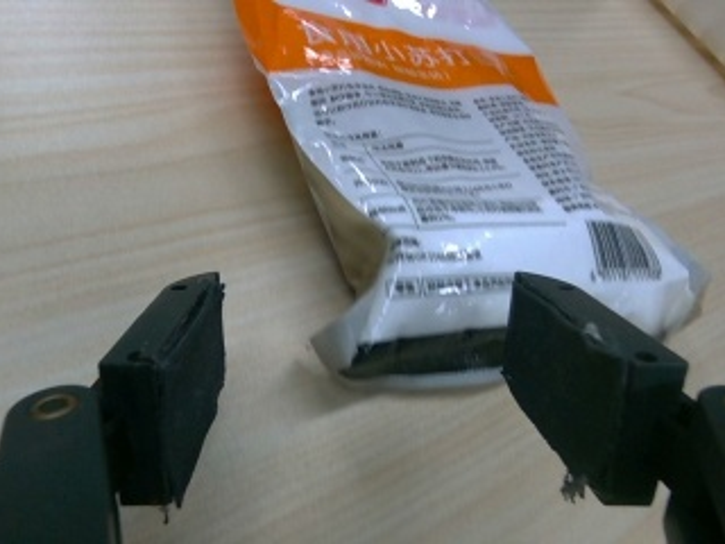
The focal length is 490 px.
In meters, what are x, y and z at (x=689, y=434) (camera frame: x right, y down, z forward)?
(0.042, 0.021, 0.067)

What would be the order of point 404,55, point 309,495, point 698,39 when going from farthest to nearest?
point 698,39 → point 404,55 → point 309,495

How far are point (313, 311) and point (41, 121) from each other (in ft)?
0.324

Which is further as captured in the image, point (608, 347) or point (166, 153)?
point (166, 153)

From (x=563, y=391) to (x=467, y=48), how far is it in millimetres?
159

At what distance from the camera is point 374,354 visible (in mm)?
120

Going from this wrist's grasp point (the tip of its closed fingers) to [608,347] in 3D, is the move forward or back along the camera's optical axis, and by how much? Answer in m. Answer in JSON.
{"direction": "back", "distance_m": 0.041}

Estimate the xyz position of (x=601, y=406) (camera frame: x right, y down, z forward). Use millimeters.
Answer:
(35, 20, 74)

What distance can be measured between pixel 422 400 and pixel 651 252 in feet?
0.283

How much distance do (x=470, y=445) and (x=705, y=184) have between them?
0.207 m

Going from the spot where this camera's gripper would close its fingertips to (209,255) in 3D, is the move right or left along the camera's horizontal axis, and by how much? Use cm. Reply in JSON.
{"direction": "left", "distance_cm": 4.4}

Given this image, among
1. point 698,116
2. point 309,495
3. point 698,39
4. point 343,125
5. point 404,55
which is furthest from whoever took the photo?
point 698,39

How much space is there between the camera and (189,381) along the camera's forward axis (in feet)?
0.242

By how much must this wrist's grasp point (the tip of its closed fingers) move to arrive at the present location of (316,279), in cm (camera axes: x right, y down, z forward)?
(-1.5, -0.5, 3.0)

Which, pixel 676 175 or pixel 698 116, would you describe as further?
pixel 698 116

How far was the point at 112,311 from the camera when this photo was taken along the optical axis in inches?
4.60

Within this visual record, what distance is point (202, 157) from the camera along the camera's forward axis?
0.154 m

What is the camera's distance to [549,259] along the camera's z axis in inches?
5.57

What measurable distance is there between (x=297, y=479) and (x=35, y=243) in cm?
8.8

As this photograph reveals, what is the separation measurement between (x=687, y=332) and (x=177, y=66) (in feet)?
0.702

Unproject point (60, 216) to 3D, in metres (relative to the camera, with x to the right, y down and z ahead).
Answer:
(-0.080, -0.015, 0.124)

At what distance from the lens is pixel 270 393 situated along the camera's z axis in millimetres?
122

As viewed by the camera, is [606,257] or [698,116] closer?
[606,257]

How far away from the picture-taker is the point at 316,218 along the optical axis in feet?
0.511

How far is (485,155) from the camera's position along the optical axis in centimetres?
16.3

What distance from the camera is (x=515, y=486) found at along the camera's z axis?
0.444 ft

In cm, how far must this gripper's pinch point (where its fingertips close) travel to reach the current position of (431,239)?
2.7
